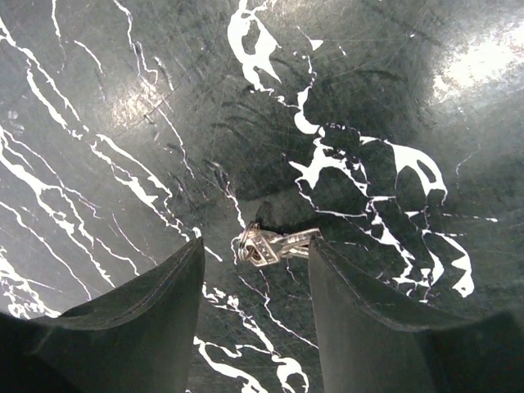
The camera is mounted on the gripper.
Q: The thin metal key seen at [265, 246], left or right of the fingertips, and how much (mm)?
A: right: 11 millimeters
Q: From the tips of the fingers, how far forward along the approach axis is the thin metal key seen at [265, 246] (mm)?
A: about 8 millimeters
